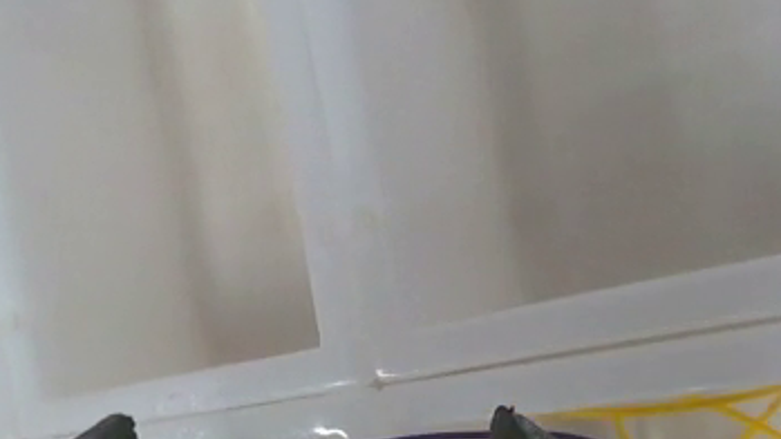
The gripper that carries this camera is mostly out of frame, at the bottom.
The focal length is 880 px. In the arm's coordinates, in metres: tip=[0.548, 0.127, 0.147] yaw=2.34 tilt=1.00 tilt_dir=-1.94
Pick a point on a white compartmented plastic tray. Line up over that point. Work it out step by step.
White compartmented plastic tray: at (415, 70)
Going straight down, the gripper lands at: (431, 407)
Offset right in the image ≈ -0.014 m
Offset up in the image ≈ 0.078 m
Image right, in the arm's axes = (cos(yaw), sin(yaw)) = (cos(2.34), sin(2.34)) = (-0.696, 0.718)
Image up, in the arm's axes = (-sin(yaw), cos(yaw)) = (-0.718, -0.696)
Move = offset right × image right + offset up × image up = -0.014 × (-0.696, 0.718) + 0.078 × (-0.718, -0.696) = (-0.046, -0.064) m
New position = tip + move = (0.548, 0.127) + (-0.046, -0.064) = (0.502, 0.063) m
Length of the move = √((-0.046)² + (-0.064)²) = 0.079 m
Already lined up (within 0.02 m)? 0.079 ≥ 0.02, so no
